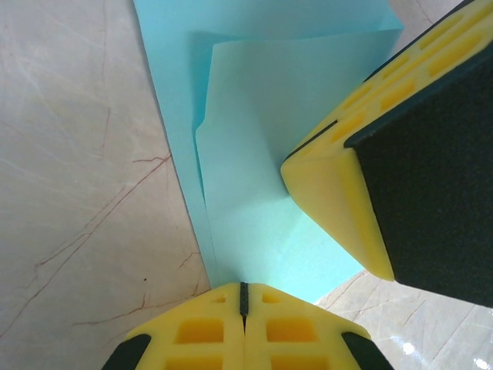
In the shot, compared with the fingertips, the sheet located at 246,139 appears higher.
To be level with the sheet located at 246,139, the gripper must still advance 0.02 metres.
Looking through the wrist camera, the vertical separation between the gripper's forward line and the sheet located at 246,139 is 0.05 metres up.
